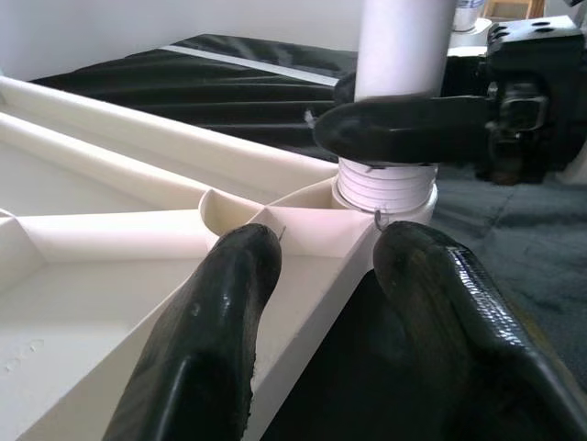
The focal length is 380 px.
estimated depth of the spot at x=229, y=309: 0.06 m
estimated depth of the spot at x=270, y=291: 0.09 m
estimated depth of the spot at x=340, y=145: 0.16 m
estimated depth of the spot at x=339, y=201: 0.19 m
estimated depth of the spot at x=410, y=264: 0.08 m
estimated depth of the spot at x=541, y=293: 0.20 m
